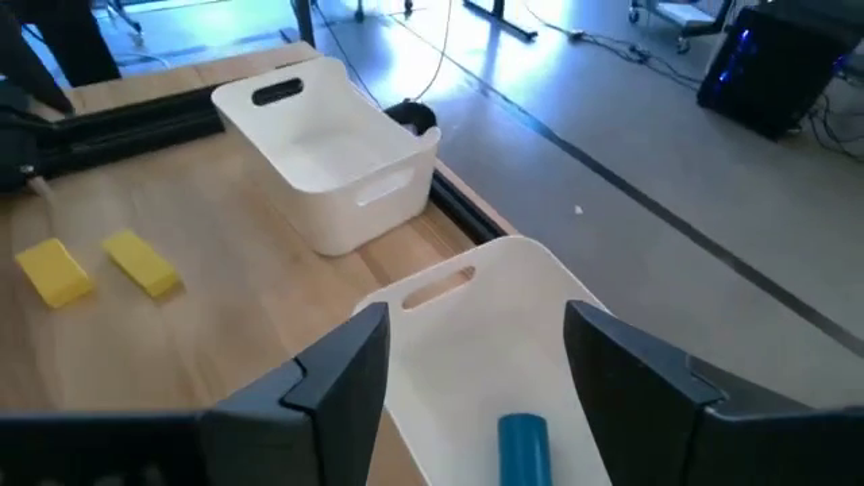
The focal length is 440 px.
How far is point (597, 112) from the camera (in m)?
2.32
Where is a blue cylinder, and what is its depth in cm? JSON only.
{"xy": [523, 432], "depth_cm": 26.5}
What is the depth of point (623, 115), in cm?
230.8
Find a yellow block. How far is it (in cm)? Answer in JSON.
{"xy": [58, 277], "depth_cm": 33.6}
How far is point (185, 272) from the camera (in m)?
0.36
